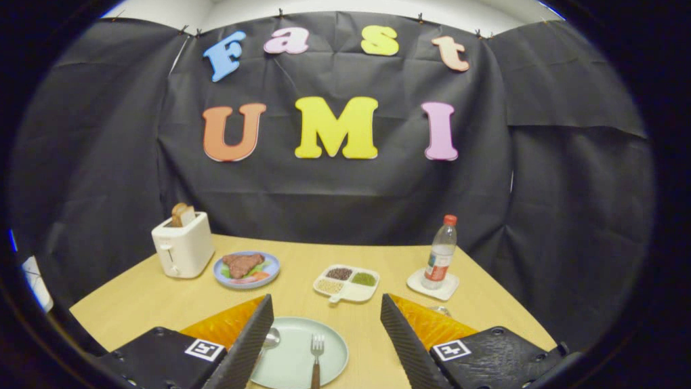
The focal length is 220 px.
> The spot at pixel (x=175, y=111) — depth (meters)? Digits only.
0.752
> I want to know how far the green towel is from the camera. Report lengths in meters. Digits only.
Not visible.
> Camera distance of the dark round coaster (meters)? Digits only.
Not in view.
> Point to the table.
(x=166, y=295)
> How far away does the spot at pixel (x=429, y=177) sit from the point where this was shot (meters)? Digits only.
0.921
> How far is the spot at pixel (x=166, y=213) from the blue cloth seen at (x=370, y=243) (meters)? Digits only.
Not in this picture.
